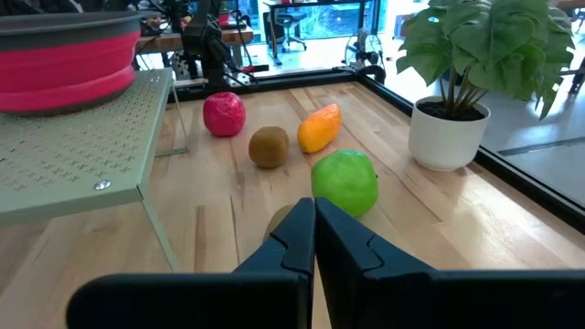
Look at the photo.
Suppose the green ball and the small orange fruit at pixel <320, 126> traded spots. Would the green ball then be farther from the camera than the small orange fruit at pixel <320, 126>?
Yes.
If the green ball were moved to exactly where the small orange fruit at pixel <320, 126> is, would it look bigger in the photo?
No.
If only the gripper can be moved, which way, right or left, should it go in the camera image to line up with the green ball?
Right.
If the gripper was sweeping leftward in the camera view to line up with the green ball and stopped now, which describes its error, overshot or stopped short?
Overshot.
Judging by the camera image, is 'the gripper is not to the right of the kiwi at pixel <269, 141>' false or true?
False.
